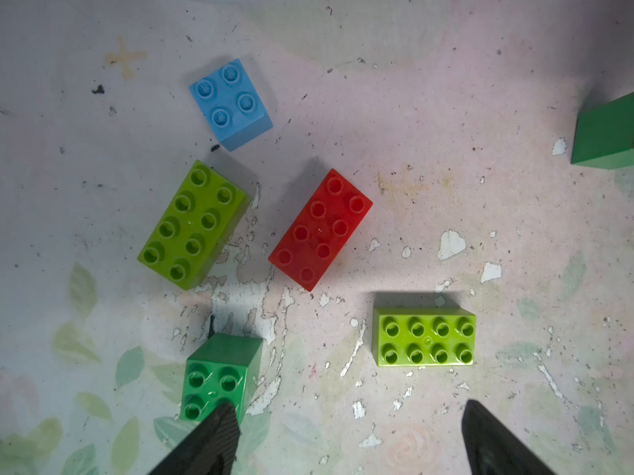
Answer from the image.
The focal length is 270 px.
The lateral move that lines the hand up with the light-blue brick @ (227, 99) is 6.7 cm to the left.
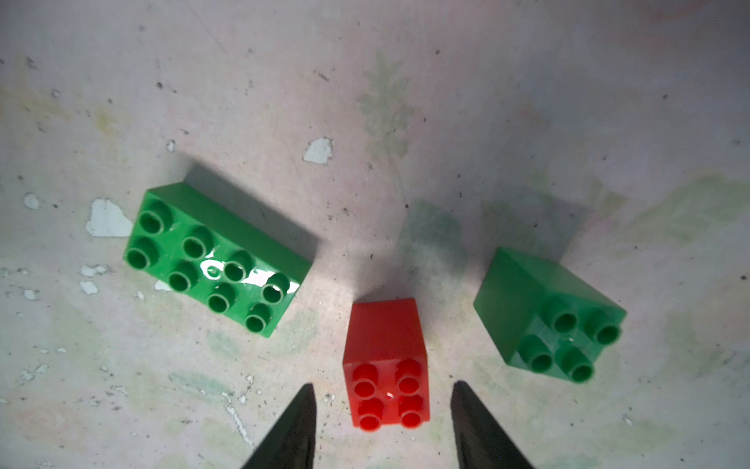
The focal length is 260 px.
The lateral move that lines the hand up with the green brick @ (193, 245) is 7.4 cm to the left.
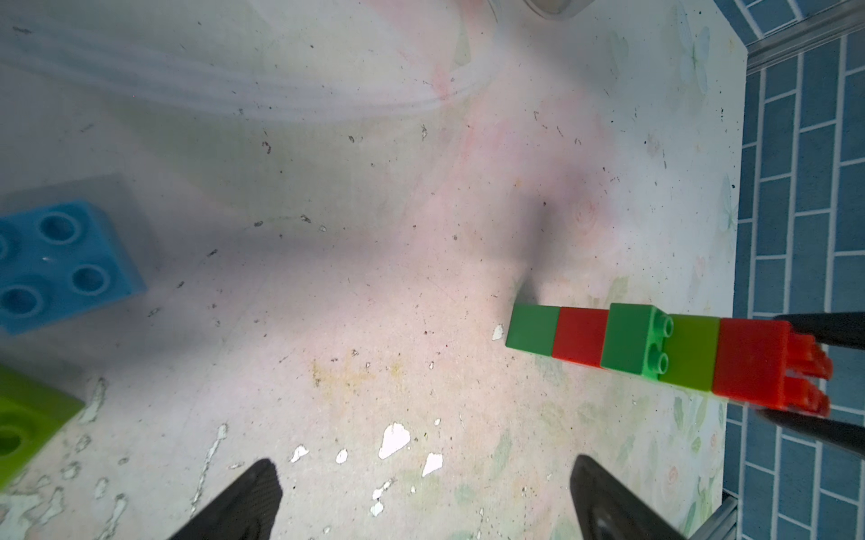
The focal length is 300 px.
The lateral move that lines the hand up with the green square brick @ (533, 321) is 7.6 cm to the right.
